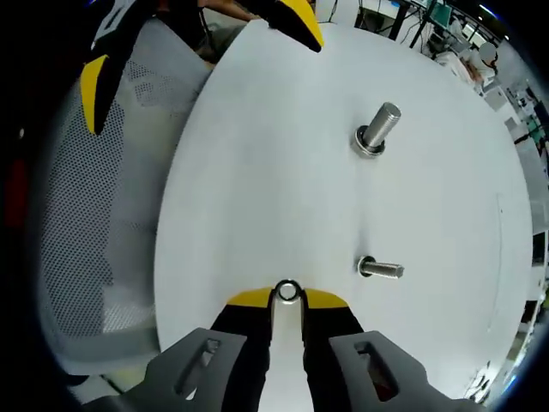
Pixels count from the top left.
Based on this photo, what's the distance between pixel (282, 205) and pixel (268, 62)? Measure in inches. 9.2 inches
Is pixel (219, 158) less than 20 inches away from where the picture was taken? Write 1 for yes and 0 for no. 1
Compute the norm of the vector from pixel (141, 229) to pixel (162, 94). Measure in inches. 6.7 inches
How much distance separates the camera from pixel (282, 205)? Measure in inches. 6.5 inches
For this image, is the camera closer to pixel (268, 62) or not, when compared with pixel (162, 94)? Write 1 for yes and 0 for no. 0
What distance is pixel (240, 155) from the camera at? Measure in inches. 7.0 inches
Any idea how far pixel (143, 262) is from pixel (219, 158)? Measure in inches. 5.8 inches
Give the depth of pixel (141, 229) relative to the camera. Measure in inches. 6.3 inches
